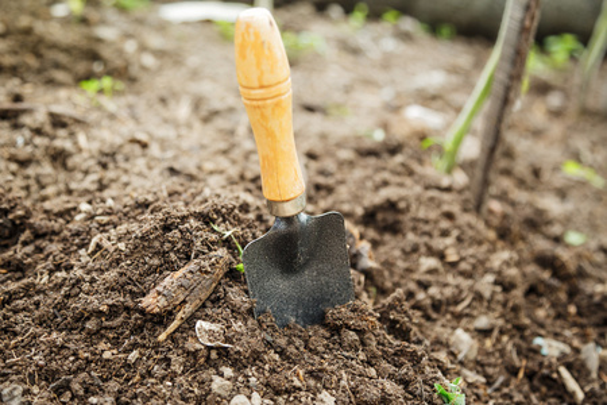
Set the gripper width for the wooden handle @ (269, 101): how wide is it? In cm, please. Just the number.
3
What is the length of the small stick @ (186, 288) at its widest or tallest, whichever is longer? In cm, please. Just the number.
6
